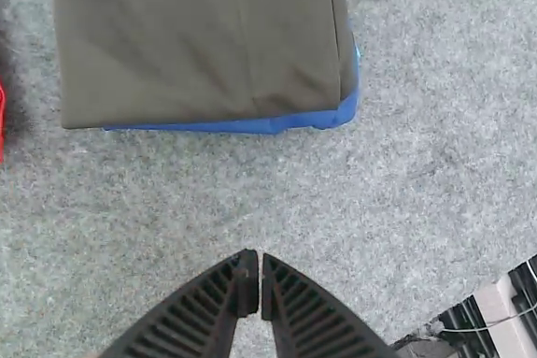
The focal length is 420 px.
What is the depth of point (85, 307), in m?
0.252
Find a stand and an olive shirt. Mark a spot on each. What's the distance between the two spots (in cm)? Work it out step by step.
Stand: at (523, 317), depth ≈ 96.5 cm
Olive shirt: at (197, 40), depth ≈ 21.2 cm
Difference in the image plane ≈ 68.2 cm
Depth difference = 96.5 − 21.2 = 75.3 cm
Total distance = √(difference in the image plane² + depth difference²) = √(68.2² + 75.3²) = 101.6 cm
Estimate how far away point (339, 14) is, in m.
0.209
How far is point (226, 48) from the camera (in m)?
0.213
